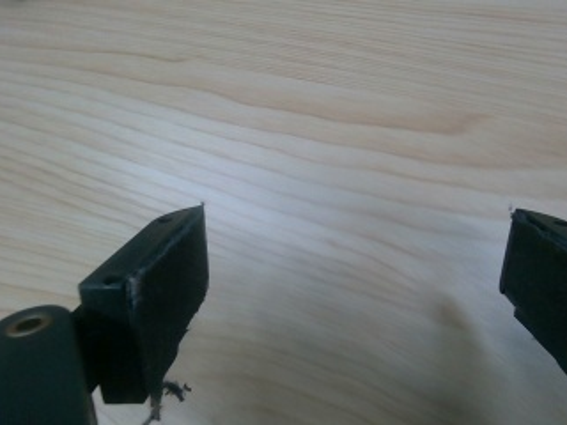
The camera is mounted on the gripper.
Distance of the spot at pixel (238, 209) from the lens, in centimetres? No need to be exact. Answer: 14 centimeters.
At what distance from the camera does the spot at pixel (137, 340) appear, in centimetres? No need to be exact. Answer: 7 centimeters.
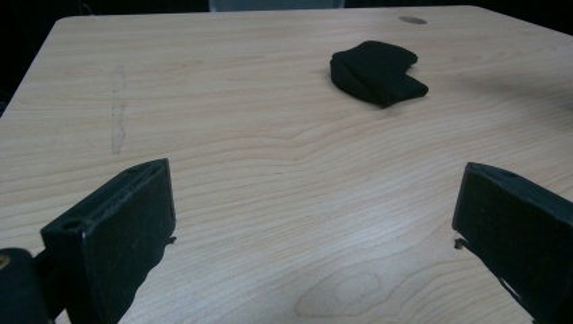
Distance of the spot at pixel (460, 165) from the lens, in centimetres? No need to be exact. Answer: 22 centimeters.
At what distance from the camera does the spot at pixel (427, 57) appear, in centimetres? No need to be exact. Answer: 38 centimeters.
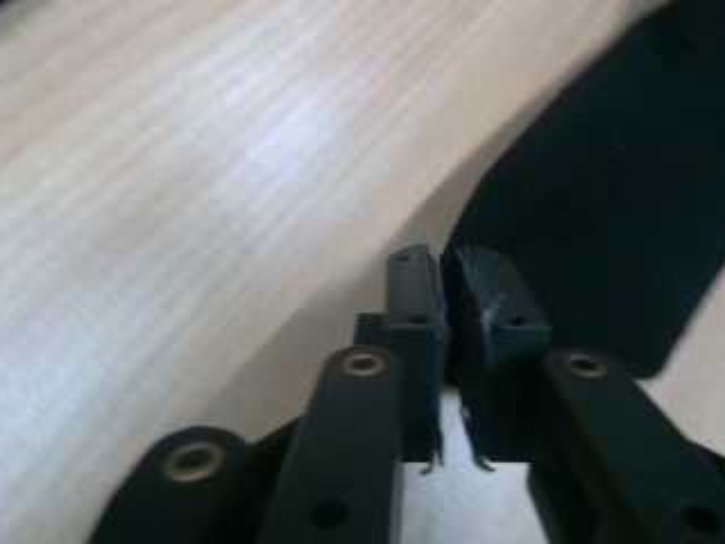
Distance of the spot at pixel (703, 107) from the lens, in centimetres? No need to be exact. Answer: 17 centimeters.
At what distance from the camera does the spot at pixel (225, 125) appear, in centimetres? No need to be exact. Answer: 13 centimeters.
